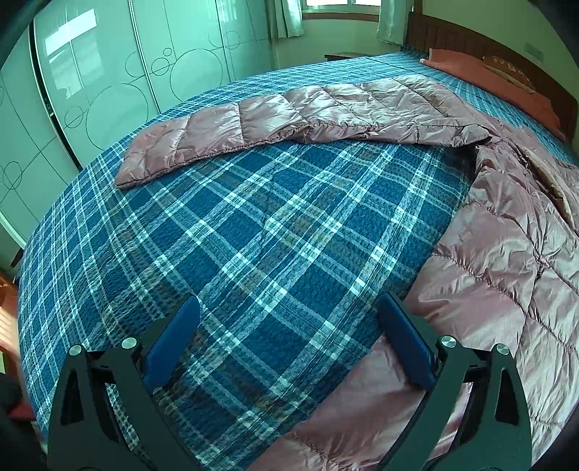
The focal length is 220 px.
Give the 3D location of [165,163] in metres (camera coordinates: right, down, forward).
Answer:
(-0.130, -0.076, 0.199)

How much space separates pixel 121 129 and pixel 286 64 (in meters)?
1.653

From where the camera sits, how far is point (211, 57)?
133.2 centimetres

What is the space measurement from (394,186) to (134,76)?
180.5 cm

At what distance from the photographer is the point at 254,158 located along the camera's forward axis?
205mm

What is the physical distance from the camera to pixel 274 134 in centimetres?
21.2

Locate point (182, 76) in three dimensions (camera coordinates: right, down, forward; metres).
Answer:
(-0.836, -1.250, 1.273)

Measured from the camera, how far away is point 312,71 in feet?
1.298

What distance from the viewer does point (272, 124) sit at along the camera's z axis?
8.73 inches

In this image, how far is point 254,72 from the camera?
1711 mm

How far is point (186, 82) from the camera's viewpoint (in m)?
1.330

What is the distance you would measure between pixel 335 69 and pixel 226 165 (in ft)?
1.388

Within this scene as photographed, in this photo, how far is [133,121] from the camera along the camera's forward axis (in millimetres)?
1194

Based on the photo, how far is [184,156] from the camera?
0.206 metres

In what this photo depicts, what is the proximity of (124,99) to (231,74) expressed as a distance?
0.974m

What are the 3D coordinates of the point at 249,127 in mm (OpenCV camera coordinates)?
(-44, -120, 225)

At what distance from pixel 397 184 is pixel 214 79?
1990 mm
